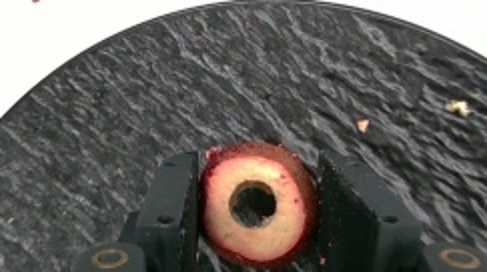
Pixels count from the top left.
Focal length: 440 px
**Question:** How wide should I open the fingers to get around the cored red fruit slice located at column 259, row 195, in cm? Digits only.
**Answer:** 2.4

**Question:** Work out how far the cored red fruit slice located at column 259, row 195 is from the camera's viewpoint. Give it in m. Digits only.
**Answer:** 0.096

